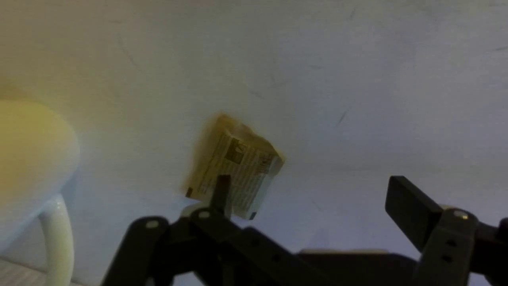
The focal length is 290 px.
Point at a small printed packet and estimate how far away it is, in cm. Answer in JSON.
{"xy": [250, 171], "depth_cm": 19.2}
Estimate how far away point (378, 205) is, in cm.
20.6
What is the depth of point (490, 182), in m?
0.202
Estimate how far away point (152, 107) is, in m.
0.181
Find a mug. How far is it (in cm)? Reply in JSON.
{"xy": [31, 167], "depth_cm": 14.6}
